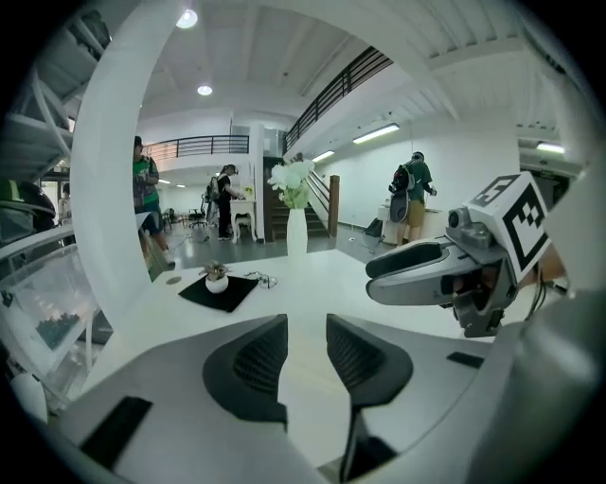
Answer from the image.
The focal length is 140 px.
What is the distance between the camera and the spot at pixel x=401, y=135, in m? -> 2.254
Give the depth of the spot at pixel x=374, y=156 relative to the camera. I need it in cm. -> 296.1
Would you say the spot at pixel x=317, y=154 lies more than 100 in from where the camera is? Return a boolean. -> true
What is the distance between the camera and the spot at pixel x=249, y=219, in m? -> 2.613
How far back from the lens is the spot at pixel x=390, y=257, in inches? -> 6.4
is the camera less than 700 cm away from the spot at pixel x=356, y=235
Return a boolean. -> true
